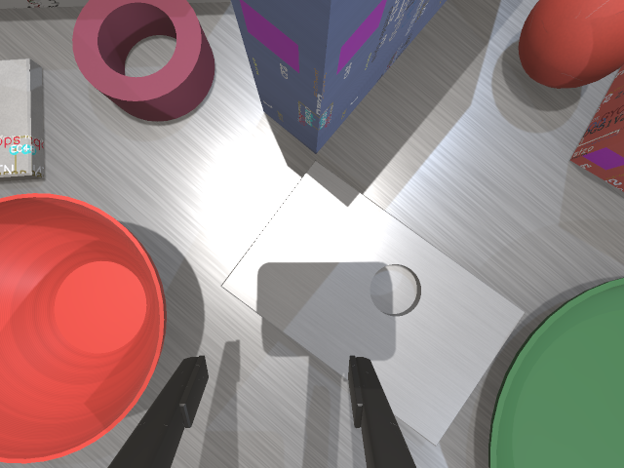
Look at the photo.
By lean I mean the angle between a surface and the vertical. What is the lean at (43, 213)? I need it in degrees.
Around 27 degrees

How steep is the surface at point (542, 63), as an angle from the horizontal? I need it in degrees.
Around 88 degrees

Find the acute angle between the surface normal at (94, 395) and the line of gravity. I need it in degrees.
Around 55 degrees

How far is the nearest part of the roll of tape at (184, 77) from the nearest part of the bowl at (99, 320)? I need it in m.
Around 0.046 meters

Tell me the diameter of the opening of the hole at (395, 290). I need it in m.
Around 0.022 meters

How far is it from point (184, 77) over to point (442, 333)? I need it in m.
Around 0.149 meters

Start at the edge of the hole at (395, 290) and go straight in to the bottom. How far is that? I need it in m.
Around 0.005 meters

